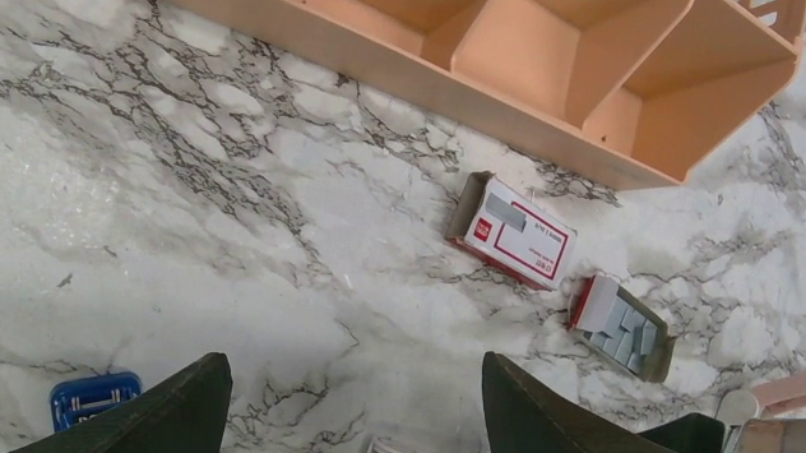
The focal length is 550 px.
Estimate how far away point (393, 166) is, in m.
0.270
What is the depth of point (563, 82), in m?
0.283
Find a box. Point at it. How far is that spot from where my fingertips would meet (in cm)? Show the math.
Where the fingertips would meet: at (354, 365), depth ≈ 14.9 cm
Box: at (501, 227), depth ≈ 28.3 cm
Ahead = object depth − fingertip depth = 28.3 − 14.9 = 13.4 cm
Right of the fingertips ≈ 6.9 cm
Down from the fingertips ≈ -5.3 cm
Straight-line distance = √(ahead² + right² + down²) = √(13.4² + 6.9² + (-5.3)²) = 16.0 cm
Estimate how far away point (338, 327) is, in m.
0.264
